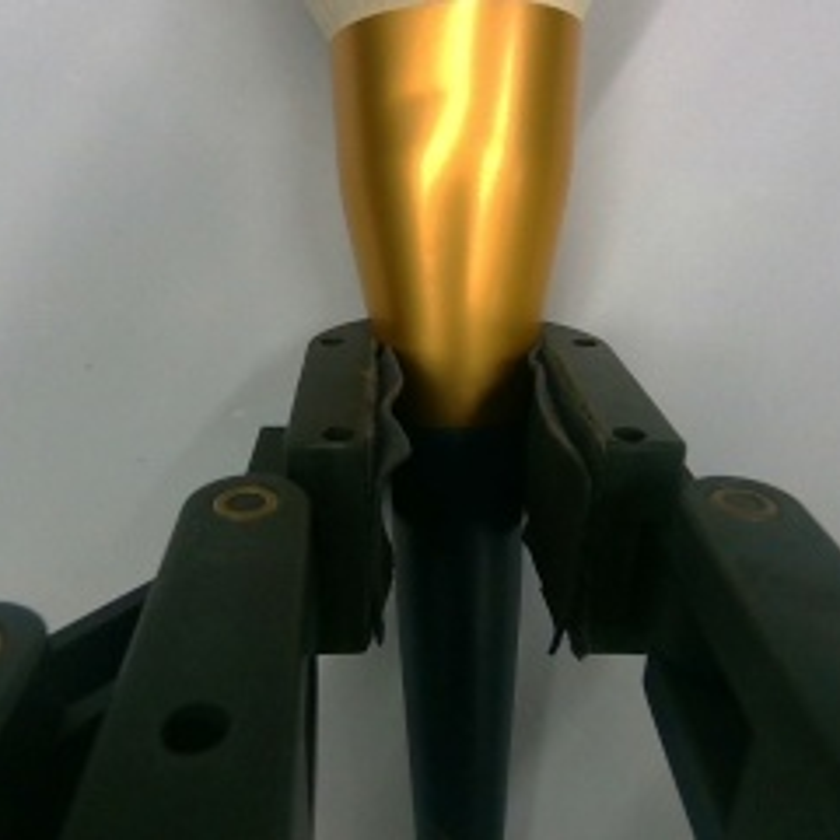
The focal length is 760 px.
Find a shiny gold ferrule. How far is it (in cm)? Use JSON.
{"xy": [456, 71], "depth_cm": 7.6}
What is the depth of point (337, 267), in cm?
10.9
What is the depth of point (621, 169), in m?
0.11
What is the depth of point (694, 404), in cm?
10.9
